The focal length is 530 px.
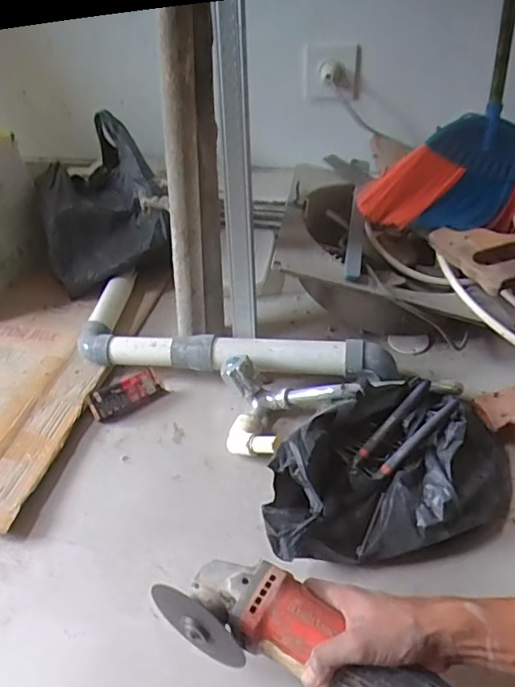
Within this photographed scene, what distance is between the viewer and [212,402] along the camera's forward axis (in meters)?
0.796

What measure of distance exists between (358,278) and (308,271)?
6.8 centimetres

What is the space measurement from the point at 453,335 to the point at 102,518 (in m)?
0.570

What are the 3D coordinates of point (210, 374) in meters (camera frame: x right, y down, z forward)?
(-0.072, 0.047, 0.815)

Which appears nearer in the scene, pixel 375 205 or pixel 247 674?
pixel 247 674

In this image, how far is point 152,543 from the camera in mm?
640

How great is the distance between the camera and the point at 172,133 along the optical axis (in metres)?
0.660

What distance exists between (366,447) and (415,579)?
0.497ft

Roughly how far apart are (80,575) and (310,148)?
789 millimetres

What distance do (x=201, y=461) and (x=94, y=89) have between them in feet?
2.504

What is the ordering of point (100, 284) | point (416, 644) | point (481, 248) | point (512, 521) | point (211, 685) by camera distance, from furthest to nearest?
1. point (100, 284)
2. point (481, 248)
3. point (512, 521)
4. point (211, 685)
5. point (416, 644)

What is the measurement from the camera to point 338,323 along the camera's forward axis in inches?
33.46

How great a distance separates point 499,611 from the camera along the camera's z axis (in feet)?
1.324

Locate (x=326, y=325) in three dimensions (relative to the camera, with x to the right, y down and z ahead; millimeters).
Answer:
(113, -29, 869)

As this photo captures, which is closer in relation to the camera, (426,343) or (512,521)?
(512,521)

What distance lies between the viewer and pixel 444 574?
1.953 feet

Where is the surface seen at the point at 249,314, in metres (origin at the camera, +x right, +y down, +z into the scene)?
(-0.011, -0.043, 0.777)

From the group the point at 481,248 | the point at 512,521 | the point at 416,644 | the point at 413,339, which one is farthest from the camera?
the point at 413,339

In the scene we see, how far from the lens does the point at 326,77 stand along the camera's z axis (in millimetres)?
876

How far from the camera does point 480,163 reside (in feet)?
2.593

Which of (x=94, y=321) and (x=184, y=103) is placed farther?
(x=94, y=321)

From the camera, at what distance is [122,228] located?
3.189 feet

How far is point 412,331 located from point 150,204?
428 mm
